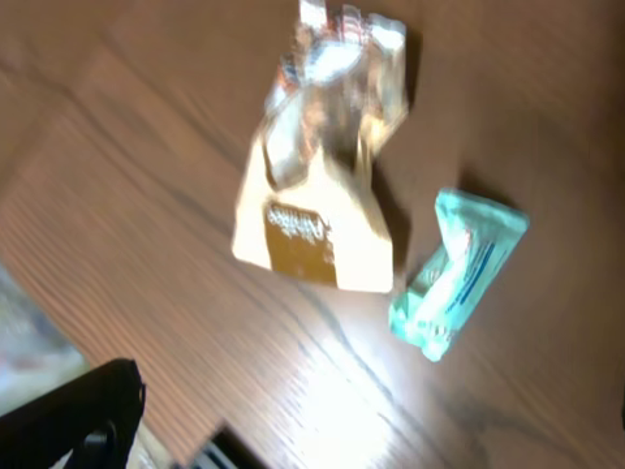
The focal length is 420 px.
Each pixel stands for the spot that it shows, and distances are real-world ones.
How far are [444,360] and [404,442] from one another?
8.0 centimetres

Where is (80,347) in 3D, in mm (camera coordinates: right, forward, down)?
(-242, 456, 118)

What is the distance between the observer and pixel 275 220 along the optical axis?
35.0 centimetres

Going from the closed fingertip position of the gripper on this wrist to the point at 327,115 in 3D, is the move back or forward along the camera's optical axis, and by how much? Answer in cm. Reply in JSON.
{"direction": "forward", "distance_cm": 23.9}

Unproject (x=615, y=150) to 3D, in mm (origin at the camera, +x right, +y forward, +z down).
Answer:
(232, 306, -65)

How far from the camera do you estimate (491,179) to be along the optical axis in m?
0.333

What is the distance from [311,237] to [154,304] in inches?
7.64

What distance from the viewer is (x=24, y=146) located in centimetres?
47.2

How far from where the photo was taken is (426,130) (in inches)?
13.73

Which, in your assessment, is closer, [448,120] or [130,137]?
[448,120]

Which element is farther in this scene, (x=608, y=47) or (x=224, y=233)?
(x=224, y=233)

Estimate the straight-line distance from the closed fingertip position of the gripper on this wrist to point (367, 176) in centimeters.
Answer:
27.1

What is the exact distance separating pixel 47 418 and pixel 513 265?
328 millimetres

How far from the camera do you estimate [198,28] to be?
41.4 cm

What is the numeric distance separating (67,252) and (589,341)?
0.499m

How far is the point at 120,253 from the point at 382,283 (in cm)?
27.2

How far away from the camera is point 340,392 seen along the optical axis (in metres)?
0.371

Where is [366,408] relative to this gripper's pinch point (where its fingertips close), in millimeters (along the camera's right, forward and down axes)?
(41, 268, 117)

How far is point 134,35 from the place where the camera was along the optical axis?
0.436m

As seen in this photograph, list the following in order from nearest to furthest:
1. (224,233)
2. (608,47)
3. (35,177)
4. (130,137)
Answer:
(608,47)
(224,233)
(130,137)
(35,177)

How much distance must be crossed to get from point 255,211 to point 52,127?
0.870ft

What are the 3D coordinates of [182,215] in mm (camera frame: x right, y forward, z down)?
(-124, 419, -18)

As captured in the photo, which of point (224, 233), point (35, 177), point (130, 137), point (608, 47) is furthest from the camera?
point (35, 177)

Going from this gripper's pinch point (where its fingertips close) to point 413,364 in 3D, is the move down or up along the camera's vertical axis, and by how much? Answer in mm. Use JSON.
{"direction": "down", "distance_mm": 76}

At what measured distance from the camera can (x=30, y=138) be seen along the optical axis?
47.2 centimetres

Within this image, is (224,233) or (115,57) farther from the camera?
(115,57)

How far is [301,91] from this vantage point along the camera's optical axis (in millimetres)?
359
